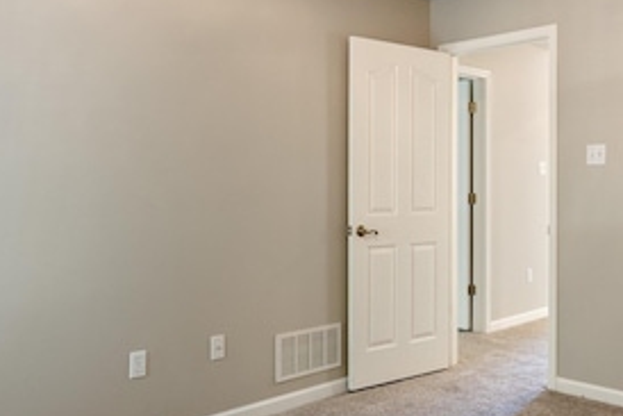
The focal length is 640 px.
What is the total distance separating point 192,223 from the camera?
3.28 metres

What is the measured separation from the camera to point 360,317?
150 inches

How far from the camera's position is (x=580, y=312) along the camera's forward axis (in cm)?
345

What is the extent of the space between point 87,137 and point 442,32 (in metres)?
2.32

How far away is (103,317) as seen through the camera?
3071 millimetres

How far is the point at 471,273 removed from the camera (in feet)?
16.9

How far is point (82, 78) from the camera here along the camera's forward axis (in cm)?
298

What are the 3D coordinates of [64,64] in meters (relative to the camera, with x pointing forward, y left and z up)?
(2.93, 1.00, 0.61)

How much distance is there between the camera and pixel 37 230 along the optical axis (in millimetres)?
2906

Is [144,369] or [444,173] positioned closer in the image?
[144,369]

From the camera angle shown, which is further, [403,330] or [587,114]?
[403,330]

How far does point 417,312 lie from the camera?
403cm

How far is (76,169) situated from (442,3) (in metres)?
2.50

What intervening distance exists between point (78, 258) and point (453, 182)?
224 cm

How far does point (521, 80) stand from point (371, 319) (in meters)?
2.72

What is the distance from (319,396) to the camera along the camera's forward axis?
12.3 ft

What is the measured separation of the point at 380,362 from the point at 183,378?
118 cm

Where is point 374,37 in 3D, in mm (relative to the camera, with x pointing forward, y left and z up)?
(3941, -407, 1065)

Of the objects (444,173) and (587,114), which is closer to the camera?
(587,114)

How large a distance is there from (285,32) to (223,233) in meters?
1.13

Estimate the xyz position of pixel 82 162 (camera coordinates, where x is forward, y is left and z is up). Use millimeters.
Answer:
(2993, 936, 205)
